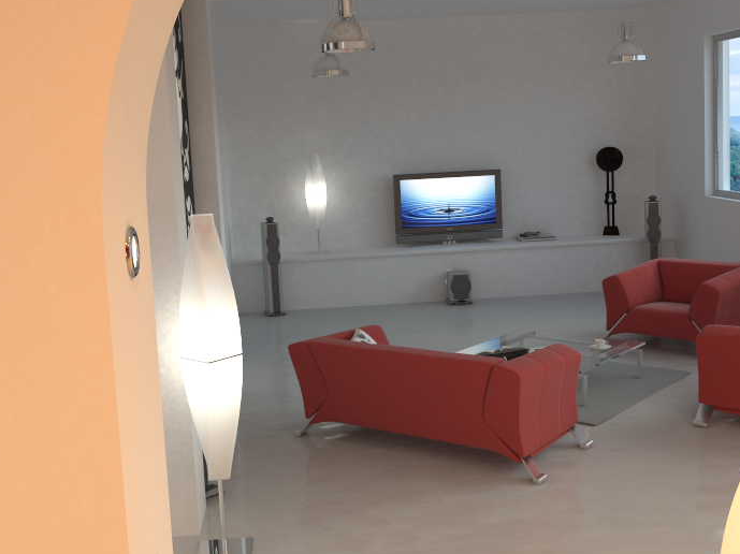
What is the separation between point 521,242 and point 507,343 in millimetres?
4039

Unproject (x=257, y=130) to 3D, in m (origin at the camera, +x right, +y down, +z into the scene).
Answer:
(-1.42, -1.85, 11.93)

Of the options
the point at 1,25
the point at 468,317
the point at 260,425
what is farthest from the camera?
the point at 468,317

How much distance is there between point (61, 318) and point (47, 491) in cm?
31

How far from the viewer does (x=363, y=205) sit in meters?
12.2

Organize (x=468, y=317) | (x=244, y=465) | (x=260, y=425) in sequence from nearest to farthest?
(x=244, y=465)
(x=260, y=425)
(x=468, y=317)

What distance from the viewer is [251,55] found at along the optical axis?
38.7ft

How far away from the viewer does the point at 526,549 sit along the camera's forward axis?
4.93 meters

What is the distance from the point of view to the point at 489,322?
1044 cm

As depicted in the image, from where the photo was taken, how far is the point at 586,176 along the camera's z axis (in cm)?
1236

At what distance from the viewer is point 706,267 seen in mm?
9087

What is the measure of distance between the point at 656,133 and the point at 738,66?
6.96 feet

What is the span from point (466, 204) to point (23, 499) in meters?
10.6

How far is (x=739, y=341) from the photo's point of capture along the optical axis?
6.46 metres

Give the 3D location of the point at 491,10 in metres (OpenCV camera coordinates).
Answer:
(1.46, -3.21, 11.38)

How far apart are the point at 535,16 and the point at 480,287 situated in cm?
350

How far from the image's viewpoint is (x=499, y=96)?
12110mm

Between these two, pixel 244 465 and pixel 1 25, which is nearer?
pixel 1 25

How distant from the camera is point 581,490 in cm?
567

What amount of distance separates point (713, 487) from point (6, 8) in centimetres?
510

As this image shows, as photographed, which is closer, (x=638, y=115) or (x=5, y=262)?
(x=5, y=262)

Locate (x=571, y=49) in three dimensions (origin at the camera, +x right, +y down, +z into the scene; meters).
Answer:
(2.57, -2.89, 12.10)
